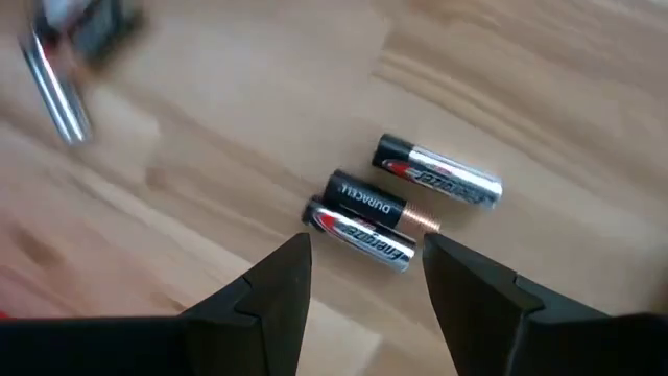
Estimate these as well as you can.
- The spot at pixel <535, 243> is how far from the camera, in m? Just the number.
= 0.14
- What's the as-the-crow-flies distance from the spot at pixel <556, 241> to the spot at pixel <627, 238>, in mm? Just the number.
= 25
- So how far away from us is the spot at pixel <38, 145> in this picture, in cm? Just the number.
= 19
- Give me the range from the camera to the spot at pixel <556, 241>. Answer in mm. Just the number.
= 136
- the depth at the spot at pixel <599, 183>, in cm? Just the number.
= 13
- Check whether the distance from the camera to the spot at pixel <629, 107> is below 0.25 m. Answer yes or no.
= yes
